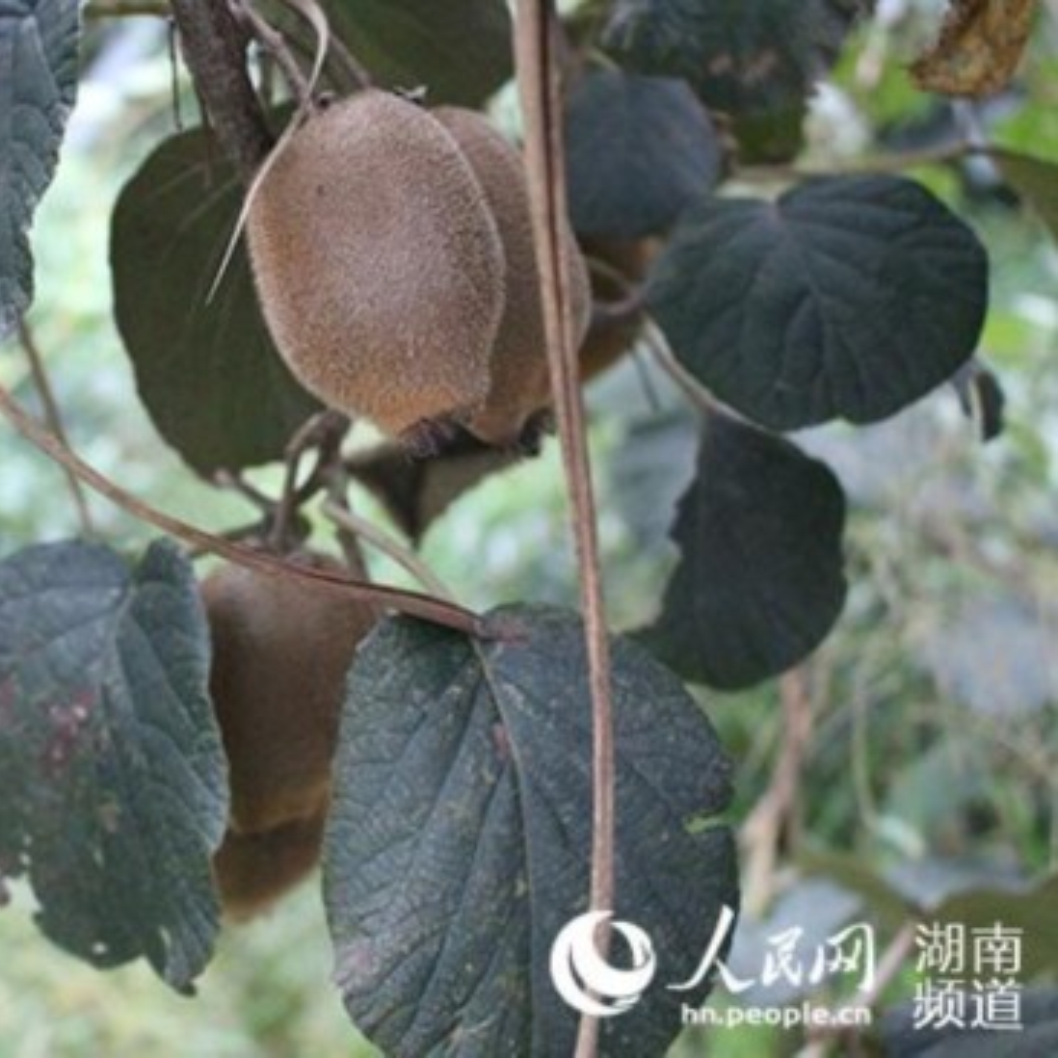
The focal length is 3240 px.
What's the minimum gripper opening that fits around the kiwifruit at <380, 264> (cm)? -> 4.6
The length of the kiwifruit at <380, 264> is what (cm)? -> 6.4
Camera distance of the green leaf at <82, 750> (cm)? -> 69.7
